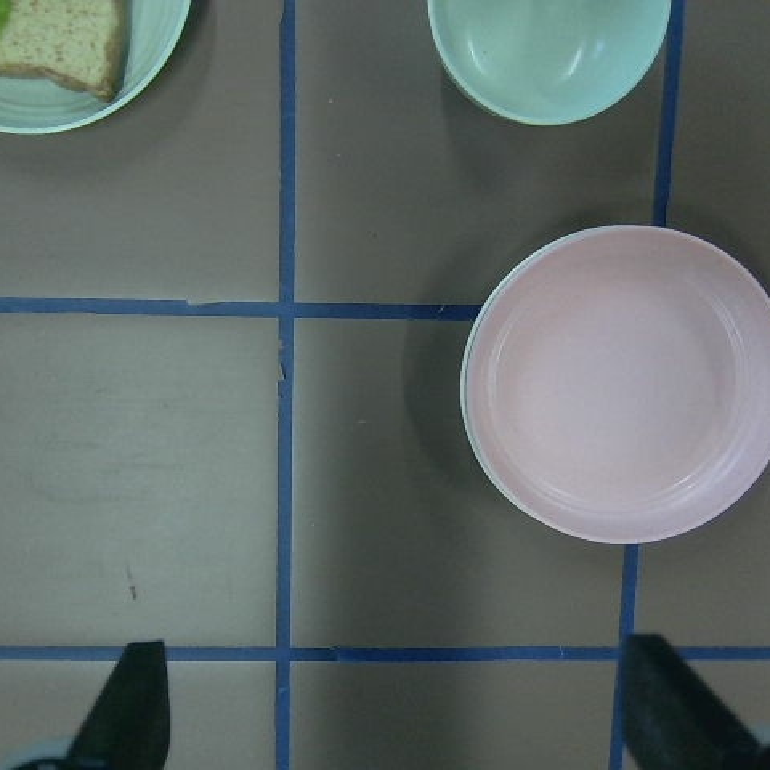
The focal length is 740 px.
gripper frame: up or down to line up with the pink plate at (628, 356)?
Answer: up
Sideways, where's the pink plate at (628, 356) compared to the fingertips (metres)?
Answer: right: 0.179
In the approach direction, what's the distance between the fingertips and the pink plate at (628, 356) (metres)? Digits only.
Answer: 0.336
